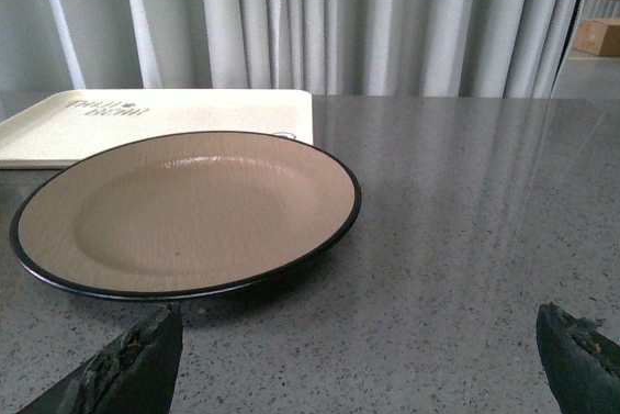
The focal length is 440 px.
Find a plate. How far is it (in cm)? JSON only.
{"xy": [173, 217], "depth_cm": 32.2}
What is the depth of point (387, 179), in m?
0.437
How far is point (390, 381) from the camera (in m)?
0.223
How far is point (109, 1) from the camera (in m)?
0.677
